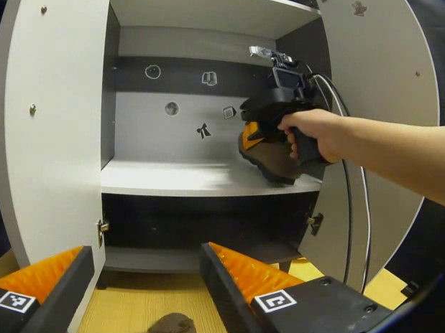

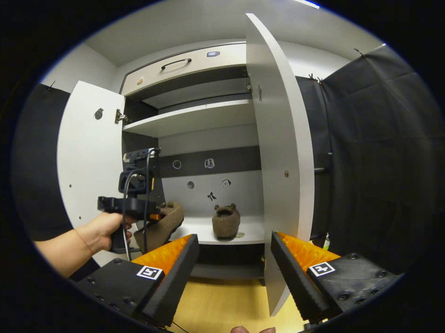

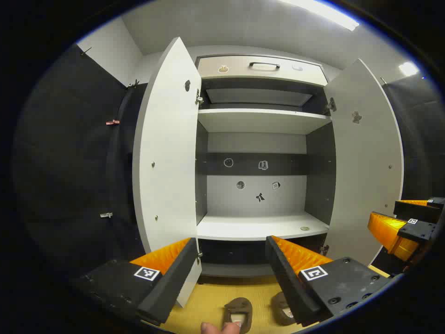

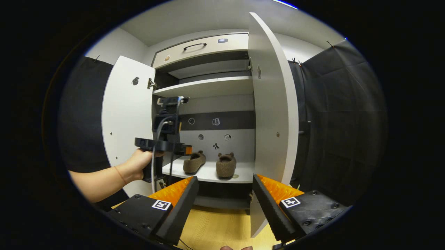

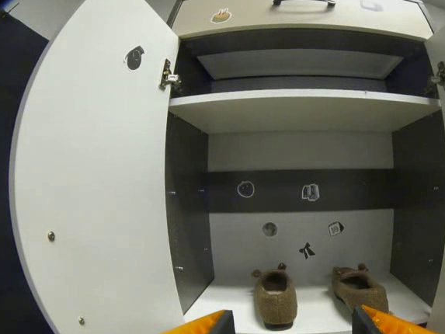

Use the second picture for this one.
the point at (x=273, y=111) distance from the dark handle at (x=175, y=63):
18.1 inches
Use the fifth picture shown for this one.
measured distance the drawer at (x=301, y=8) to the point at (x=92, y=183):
18.2 inches
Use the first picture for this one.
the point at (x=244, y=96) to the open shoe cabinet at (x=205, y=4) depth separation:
10.3 inches
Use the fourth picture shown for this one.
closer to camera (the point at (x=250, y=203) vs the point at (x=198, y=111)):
the point at (x=250, y=203)
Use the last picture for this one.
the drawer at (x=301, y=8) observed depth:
14.3 inches
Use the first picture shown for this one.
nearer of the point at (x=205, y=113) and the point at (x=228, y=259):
the point at (x=228, y=259)
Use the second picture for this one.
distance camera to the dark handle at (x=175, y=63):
15.2 inches
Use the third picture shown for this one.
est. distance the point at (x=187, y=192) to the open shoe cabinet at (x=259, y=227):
12.3 inches
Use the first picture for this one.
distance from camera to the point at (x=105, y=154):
18.7 inches
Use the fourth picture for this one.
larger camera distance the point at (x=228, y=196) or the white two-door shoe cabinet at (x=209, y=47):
the point at (x=228, y=196)
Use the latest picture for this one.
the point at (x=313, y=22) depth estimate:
14.0 inches
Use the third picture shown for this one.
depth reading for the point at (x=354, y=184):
11.1 inches
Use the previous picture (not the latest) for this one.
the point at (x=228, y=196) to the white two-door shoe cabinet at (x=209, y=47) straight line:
34.2 inches
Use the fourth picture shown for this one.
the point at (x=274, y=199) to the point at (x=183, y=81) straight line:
32.9 inches
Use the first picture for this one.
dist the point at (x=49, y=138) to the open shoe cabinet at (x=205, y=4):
19.2 inches
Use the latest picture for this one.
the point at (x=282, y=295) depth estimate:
14.3 inches
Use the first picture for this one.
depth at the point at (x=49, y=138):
6.3 inches
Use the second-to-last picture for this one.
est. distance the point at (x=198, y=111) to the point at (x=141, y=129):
16.4 inches
